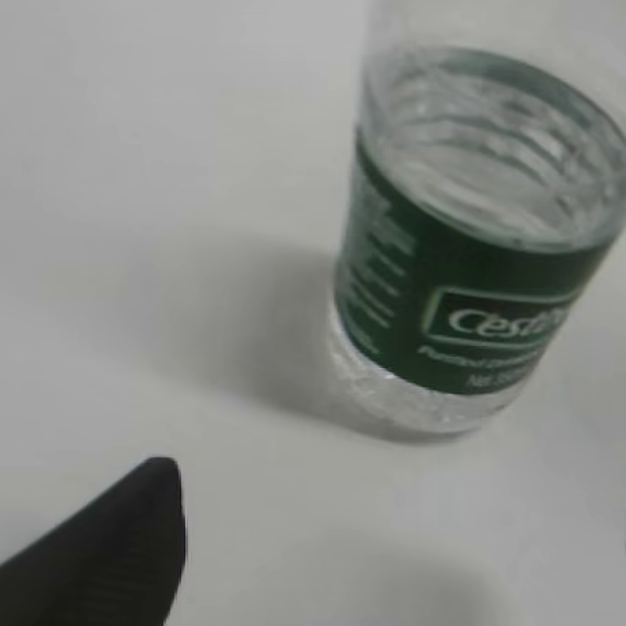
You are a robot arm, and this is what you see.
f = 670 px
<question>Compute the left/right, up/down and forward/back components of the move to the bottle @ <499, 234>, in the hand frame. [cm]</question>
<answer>1.5 cm to the right, 4.6 cm up and 1.3 cm forward in the gripper frame.</answer>
